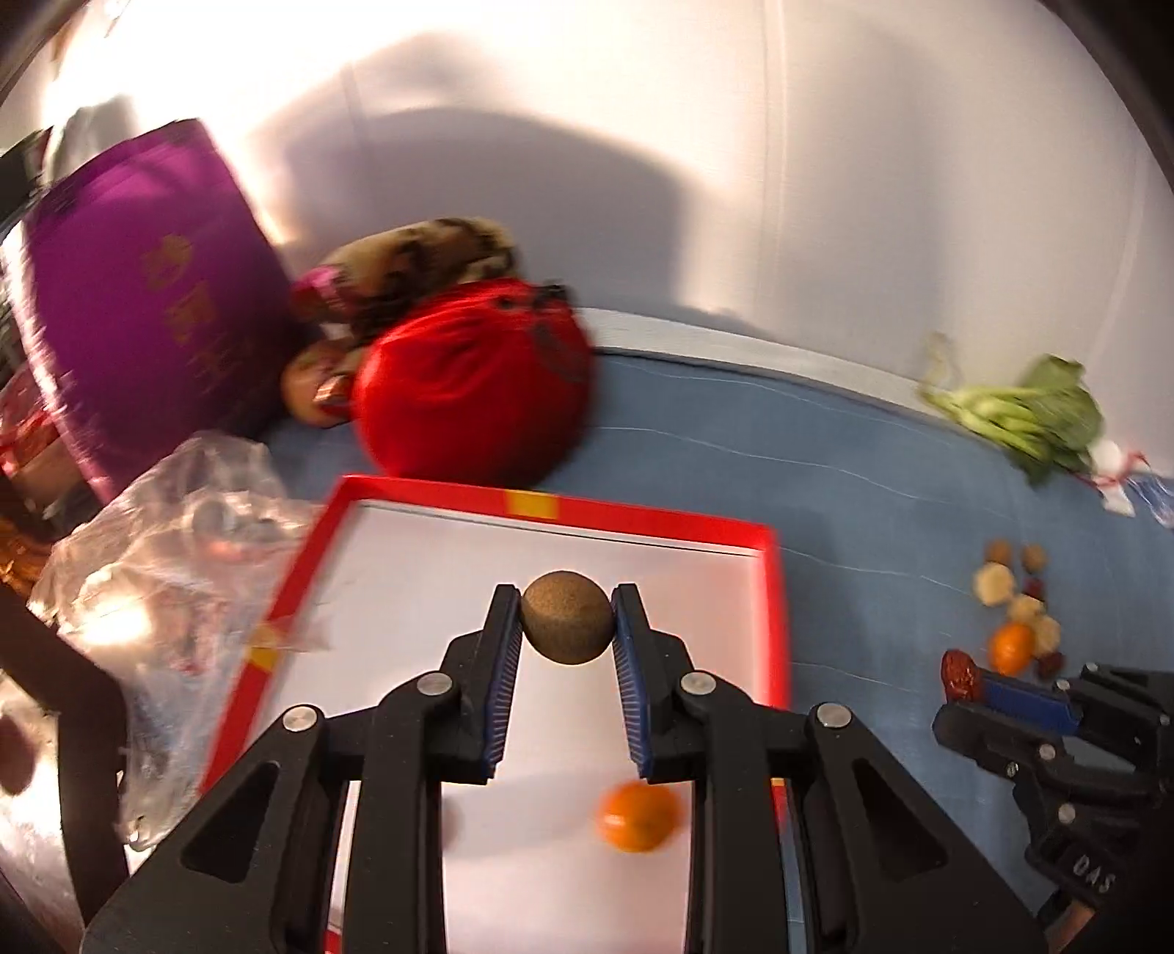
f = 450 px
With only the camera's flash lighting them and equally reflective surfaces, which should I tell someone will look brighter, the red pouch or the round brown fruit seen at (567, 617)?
the round brown fruit
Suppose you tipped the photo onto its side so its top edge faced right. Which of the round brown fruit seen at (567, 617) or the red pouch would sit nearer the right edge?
the red pouch
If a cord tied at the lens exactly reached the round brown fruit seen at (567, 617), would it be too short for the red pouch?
yes
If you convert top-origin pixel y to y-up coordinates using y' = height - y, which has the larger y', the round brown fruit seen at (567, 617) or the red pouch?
the red pouch
